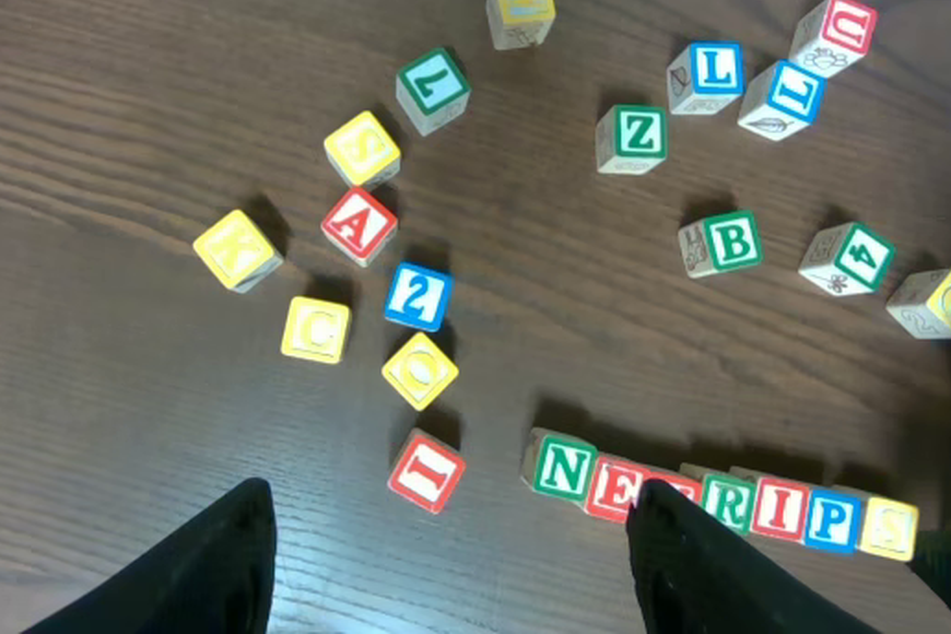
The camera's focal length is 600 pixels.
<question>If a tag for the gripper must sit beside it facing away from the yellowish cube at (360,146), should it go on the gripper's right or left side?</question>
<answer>Right</answer>
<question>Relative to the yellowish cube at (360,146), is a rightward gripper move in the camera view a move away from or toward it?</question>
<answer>Away from</answer>
